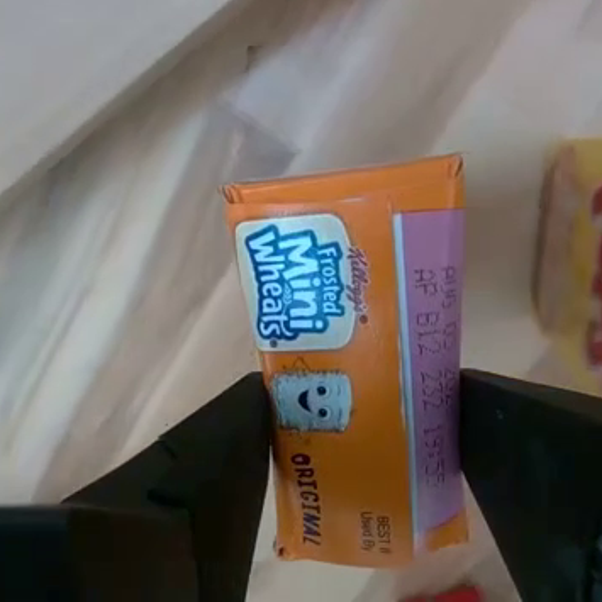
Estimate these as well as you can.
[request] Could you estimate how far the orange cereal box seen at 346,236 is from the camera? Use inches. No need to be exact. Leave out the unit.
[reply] 4
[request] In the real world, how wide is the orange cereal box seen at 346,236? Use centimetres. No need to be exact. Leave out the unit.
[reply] 3
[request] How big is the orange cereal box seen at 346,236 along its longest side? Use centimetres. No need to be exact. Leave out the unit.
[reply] 7
